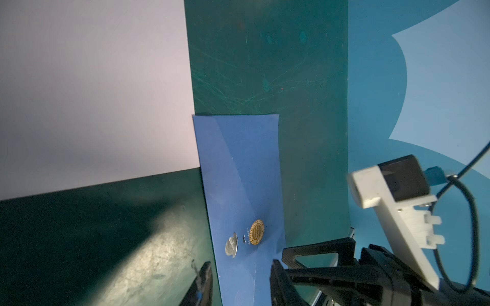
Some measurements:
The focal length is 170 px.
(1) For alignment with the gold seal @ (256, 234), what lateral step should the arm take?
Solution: right 1.5 centimetres
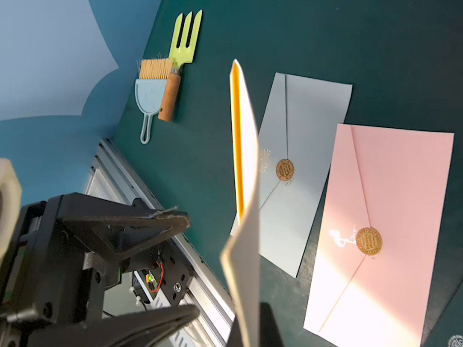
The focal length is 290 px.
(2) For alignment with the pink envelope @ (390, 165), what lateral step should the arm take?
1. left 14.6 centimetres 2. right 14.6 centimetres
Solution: 2
